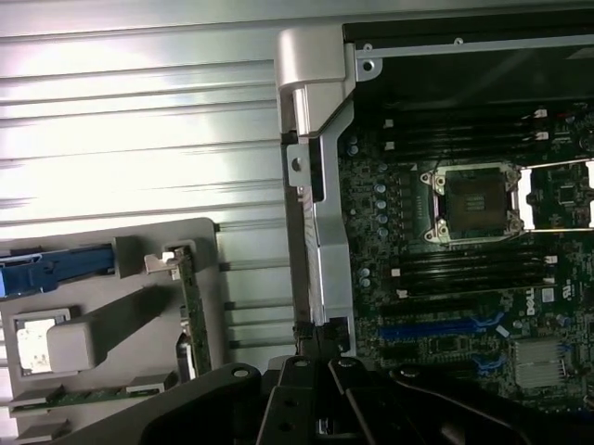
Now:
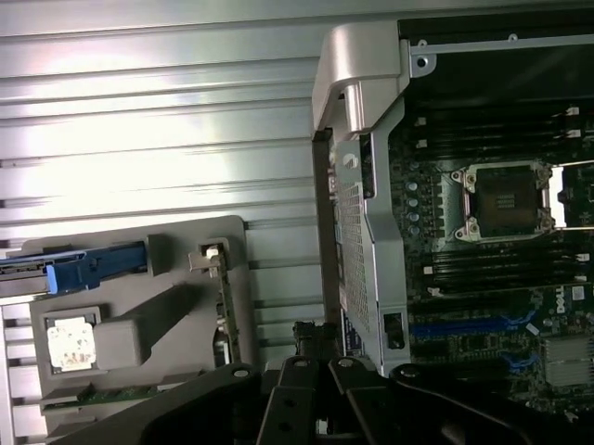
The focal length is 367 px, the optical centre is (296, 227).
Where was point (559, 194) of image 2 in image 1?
[528, 196]
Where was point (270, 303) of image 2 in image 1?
[241, 305]
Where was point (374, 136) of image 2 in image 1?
[323, 140]
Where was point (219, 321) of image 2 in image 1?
[182, 323]
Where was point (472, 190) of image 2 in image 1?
[441, 192]
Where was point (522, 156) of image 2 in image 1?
[492, 158]
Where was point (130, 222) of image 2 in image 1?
[101, 224]
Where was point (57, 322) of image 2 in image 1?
[26, 324]
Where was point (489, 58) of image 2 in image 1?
[439, 62]
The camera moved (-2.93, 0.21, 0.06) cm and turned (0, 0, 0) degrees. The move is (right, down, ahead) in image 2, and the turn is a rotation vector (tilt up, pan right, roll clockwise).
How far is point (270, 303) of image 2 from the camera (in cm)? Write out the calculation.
Match in image 1: (241, 305)
Lens distortion: small
With the camera's turn undone = (241, 305) rotated by (0, 0, 0) degrees = (241, 305)
Shift in x = 241 - 270 = -29 px
Pixels from centre = 241 - 296 = -55 px
Depth = (focal length × move right - pixels from centre × move ahead) / shift = (367 × (-2.93) - (-55) × 0.06) / (-29) = (-1075.31 - (-3.3)) / (-29) = -1072.01 / (-29) = 37.0 cm
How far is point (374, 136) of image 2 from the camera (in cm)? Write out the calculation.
Match in image 1: (323, 140)
Lens distortion: small
With the camera's turn undone = (323, 140) rotated by (0, 0, 0) degrees = (323, 140)
Shift in x = 323 - 374 = -51 px
Pixels from centre = 323 - 296 = 27 px
Depth = (focal length × move right - pixels from centre × move ahead) / shift = (367 × (-2.93) - 27 × 0.06) / (-51) = (-1075.31 - 1.62) / (-51) = -1076.93 / (-51) = 21.1 cm
